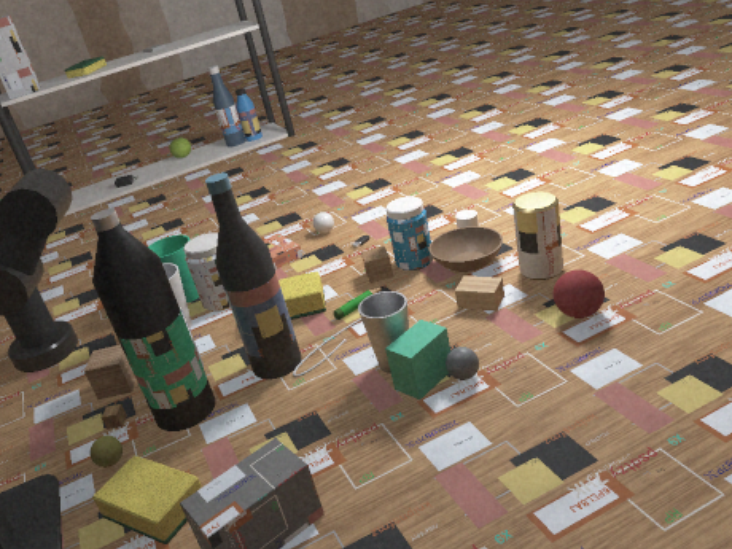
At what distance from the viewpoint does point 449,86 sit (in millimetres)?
2128

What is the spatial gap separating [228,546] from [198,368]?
0.299m

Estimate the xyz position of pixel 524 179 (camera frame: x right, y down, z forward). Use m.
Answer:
(0.321, -0.194, 1.414)

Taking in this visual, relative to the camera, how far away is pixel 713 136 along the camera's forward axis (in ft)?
4.608

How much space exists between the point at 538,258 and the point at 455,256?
170 mm

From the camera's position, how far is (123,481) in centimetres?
80.4

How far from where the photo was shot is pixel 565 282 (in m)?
0.942

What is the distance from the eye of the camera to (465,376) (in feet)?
2.893

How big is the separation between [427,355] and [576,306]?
220 millimetres

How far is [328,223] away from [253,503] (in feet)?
2.485

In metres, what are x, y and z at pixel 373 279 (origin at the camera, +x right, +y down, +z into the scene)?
(0.012, 0.008, 1.168)

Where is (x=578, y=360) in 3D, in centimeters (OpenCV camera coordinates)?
(27.1, 11.0, 89.1)

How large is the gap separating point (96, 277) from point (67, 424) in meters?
0.293

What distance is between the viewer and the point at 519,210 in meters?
1.026

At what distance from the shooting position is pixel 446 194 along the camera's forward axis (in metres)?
1.426

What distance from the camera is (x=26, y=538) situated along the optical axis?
789mm

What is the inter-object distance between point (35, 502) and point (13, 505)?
0.102ft

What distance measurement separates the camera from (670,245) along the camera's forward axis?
3.555 ft
